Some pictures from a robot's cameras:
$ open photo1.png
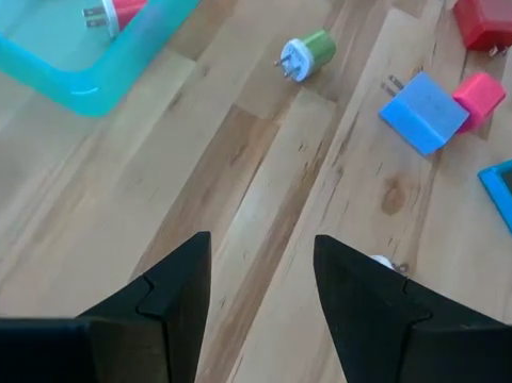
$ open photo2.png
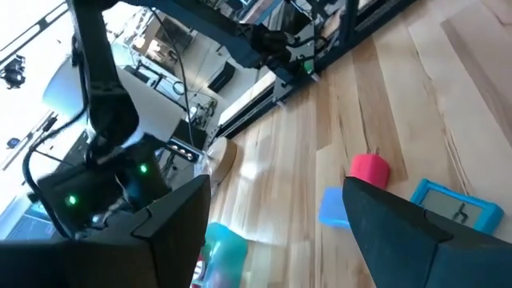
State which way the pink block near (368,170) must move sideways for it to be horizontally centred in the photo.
Left.
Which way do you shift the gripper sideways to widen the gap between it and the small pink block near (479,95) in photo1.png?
Left.
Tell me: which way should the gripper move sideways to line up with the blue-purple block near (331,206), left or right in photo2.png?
Right.
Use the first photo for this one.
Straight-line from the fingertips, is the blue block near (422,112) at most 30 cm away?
Yes.
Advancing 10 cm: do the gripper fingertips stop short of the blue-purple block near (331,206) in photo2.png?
Yes.
